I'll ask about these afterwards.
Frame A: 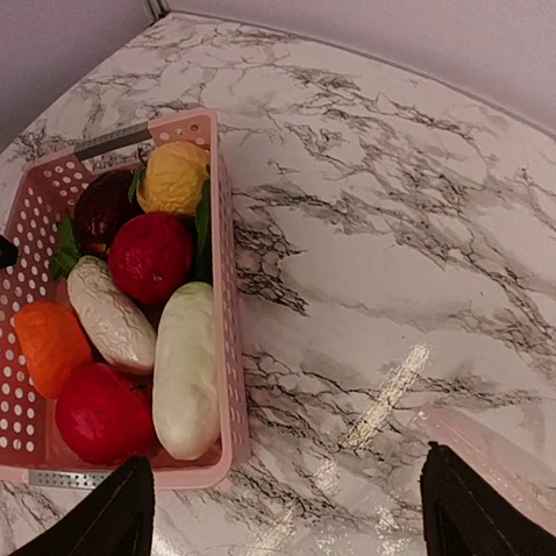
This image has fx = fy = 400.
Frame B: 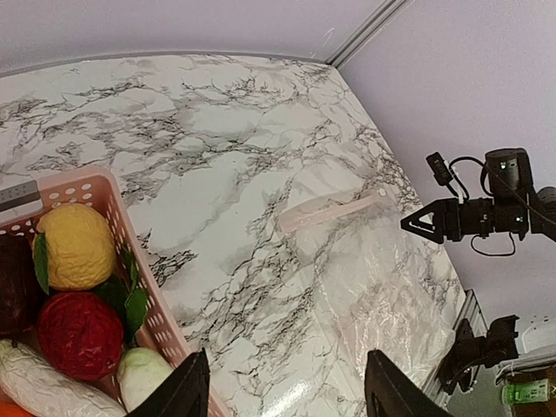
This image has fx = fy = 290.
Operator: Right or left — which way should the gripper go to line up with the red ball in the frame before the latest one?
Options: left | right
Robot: left
